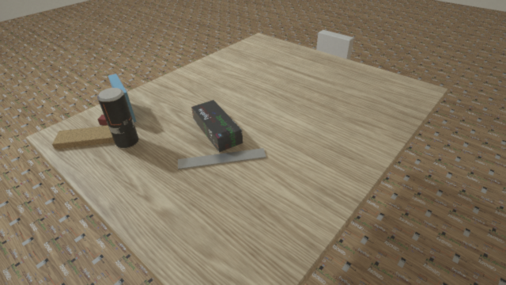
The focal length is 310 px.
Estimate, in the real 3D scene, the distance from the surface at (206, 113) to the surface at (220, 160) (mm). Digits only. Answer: 139
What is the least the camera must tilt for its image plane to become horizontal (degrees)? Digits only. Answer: 50
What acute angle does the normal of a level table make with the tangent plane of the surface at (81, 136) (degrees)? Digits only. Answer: 89
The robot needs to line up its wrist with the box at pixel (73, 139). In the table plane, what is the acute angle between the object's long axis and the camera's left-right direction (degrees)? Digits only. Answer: 9
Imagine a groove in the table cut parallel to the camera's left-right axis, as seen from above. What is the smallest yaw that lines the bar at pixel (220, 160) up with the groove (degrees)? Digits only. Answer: 10
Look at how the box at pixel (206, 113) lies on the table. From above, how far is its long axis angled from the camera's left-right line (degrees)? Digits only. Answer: 59
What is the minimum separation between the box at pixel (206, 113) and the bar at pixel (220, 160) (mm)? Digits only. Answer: 9
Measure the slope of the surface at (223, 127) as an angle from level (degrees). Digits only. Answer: 0
